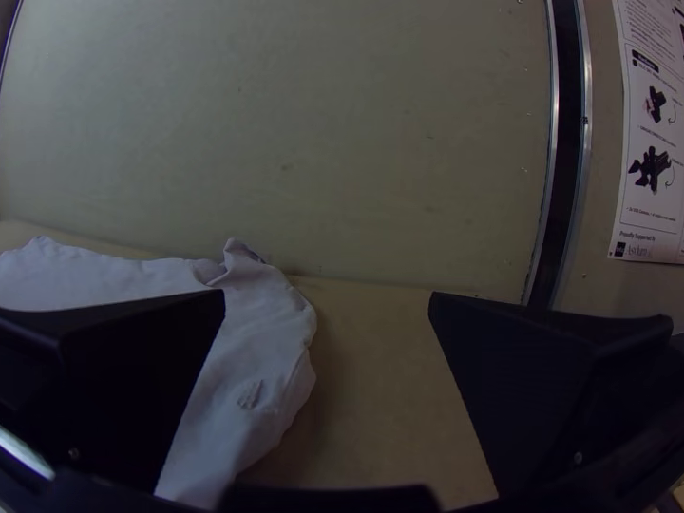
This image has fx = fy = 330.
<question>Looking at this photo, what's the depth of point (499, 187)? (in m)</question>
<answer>About 0.539 m.</answer>
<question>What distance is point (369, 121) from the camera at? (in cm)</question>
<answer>About 51.6 cm.</answer>
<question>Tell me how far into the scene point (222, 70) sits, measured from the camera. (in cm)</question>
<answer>About 49.5 cm.</answer>
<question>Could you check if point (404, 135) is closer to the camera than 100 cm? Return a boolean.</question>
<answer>True</answer>
